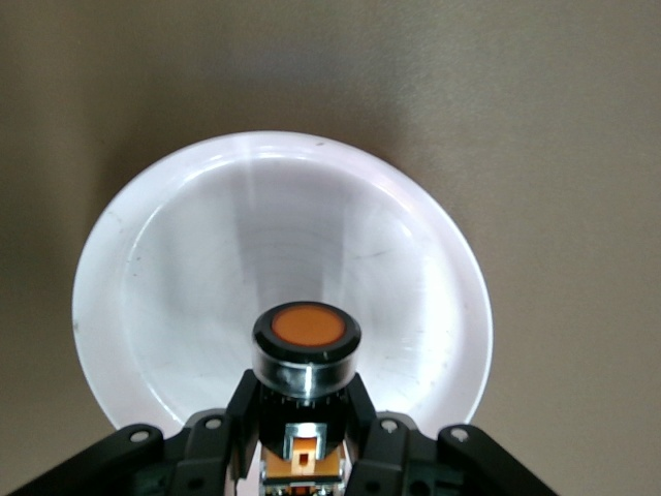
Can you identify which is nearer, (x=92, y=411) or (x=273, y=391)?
(x=273, y=391)

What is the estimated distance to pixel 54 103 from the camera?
6.63 inches

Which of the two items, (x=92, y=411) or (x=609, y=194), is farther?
(x=92, y=411)

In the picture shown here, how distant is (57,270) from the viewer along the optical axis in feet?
0.623

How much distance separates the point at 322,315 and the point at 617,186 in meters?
0.136

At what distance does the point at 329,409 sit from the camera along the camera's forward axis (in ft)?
0.413

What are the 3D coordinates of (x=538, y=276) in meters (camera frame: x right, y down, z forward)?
(0.093, 0.012, 0.180)

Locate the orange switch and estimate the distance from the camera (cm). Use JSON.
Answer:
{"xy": [307, 357], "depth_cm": 11.9}

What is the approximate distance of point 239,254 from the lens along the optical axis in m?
0.179

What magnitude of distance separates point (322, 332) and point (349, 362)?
0.013 meters

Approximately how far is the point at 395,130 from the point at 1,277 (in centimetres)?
19.9

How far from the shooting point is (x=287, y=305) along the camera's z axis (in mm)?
143

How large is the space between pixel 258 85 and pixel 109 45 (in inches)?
2.46

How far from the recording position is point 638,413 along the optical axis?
0.197m

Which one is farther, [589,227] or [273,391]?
[589,227]

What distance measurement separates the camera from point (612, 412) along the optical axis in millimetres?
198

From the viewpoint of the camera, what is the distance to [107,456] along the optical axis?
0.102 m

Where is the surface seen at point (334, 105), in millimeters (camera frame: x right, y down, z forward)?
(0, -59, 164)
